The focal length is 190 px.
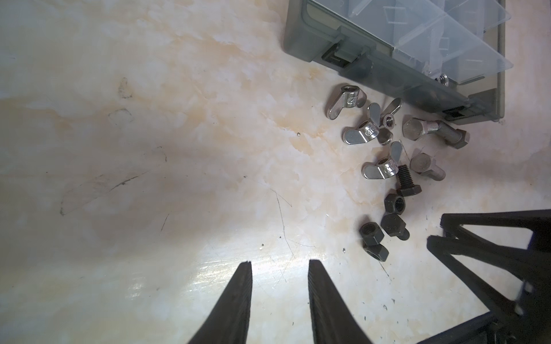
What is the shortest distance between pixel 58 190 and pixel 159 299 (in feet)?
0.312

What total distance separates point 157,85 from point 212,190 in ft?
0.281

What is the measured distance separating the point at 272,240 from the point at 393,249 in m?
0.157

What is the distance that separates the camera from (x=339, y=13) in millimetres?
204

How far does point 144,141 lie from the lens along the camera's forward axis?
0.141 metres

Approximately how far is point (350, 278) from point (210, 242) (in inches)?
5.94

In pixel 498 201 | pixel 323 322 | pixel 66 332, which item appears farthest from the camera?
pixel 498 201

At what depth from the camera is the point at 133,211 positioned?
0.137m

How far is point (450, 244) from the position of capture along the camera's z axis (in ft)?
0.551

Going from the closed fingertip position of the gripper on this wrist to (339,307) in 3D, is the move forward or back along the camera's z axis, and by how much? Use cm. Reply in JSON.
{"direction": "back", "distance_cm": 3.0}

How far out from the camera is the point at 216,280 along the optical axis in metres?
0.155

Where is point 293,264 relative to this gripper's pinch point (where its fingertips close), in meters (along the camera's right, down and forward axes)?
(0.015, 0.035, 0.084)

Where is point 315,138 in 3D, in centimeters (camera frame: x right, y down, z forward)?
(4.0, -2.6, 19.4)

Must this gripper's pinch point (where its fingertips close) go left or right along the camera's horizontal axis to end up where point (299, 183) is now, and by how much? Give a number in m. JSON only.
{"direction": "right", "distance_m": 0.022}

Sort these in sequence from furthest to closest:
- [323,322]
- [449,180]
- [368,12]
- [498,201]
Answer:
[498,201]
[449,180]
[368,12]
[323,322]

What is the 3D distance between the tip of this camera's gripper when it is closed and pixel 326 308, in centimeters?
3.5

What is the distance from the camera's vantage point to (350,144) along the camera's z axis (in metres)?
0.203

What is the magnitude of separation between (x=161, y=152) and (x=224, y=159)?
0.046m

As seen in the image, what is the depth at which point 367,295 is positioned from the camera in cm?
21.1

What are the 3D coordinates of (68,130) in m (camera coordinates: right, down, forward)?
(-0.137, -0.022, 0.125)

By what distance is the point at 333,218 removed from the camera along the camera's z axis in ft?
0.650

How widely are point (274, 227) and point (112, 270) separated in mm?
120

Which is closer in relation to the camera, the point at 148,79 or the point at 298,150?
the point at 148,79

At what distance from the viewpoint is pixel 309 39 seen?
0.514 ft

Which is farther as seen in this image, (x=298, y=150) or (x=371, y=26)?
(x=371, y=26)

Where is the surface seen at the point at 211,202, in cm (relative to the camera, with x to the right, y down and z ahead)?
(-5.3, 2.8, 15.6)

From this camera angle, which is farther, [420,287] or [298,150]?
[420,287]
